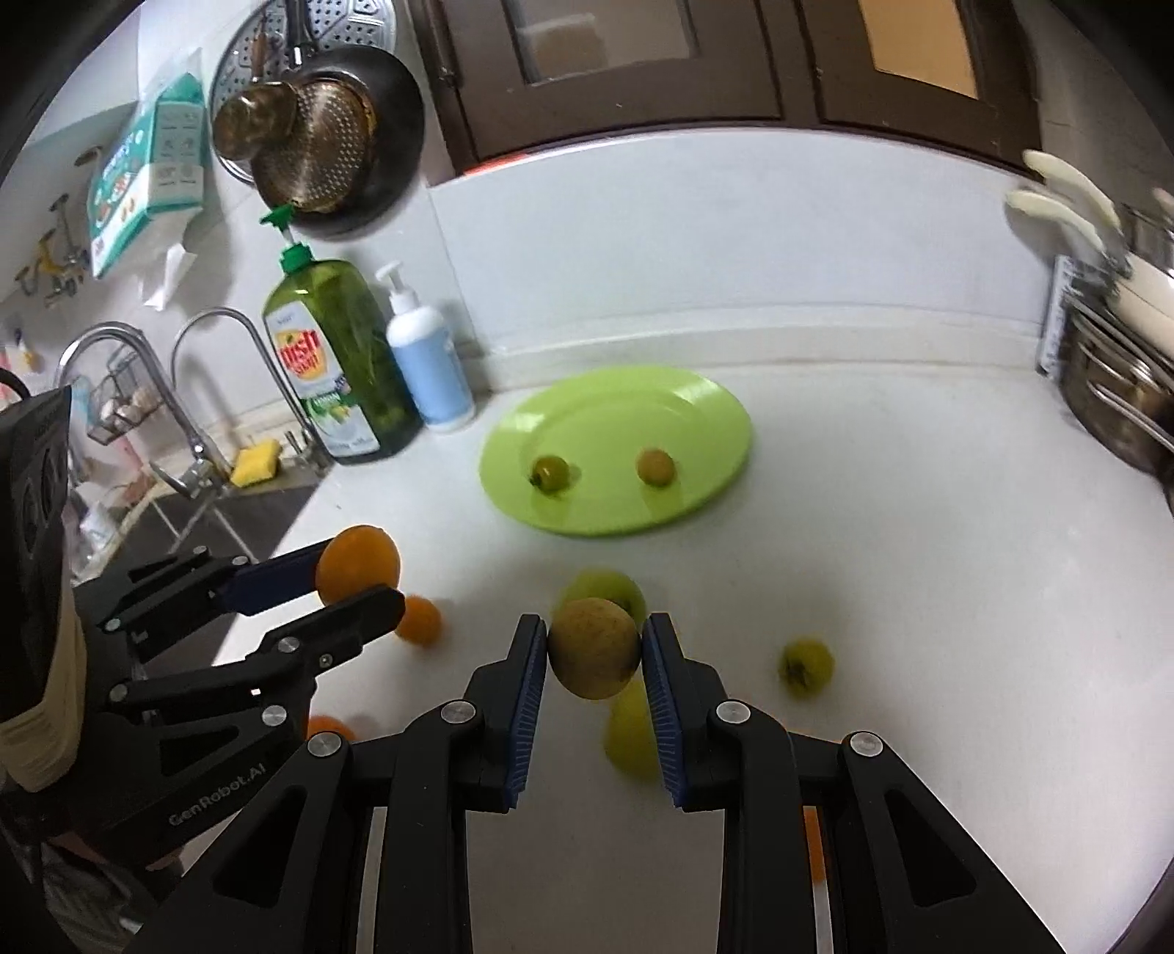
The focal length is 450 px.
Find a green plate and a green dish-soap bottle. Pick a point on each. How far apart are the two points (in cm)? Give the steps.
Green plate: pixel (596, 422), depth ≈ 40.8 cm
Green dish-soap bottle: pixel (323, 319), depth ≈ 34.1 cm
Gap in the image plane ≈ 27.2 cm
Depth gap = 40.8 - 34.1 = 6.7 cm
Distance = sqrt(gap in the image plane^2 + depth gap^2) = sqrt(27.2^2 + 6.7^2) = 28.0 cm
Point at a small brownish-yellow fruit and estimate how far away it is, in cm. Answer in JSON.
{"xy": [593, 643], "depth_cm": 11.4}
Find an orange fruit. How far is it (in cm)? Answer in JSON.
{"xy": [360, 558], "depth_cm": 14.5}
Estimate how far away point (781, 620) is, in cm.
23.5
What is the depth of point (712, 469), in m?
0.32
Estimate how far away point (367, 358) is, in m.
0.39
